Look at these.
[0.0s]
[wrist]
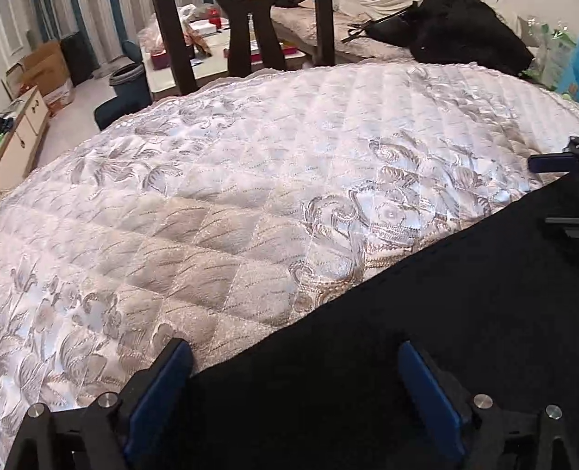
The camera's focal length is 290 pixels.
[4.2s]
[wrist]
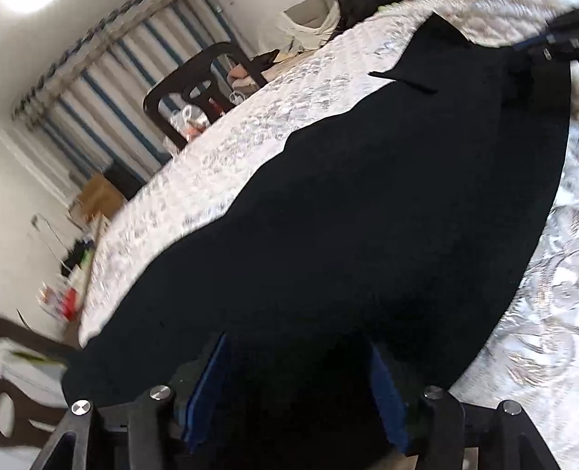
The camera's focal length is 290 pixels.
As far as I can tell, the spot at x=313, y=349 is eleven centimetres from the camera.
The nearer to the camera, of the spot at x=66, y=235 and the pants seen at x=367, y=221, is the pants seen at x=367, y=221.
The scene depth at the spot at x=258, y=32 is two hundred ninety-five centimetres.
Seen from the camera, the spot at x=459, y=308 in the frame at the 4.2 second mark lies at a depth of ten centimetres.
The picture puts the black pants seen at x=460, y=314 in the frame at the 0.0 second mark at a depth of eleven centimetres.
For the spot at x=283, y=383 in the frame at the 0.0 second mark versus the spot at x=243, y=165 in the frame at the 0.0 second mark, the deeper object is the spot at x=243, y=165 in the frame at the 0.0 second mark.
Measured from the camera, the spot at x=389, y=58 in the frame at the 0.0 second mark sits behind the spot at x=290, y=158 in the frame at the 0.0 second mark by one hundred one centimetres.
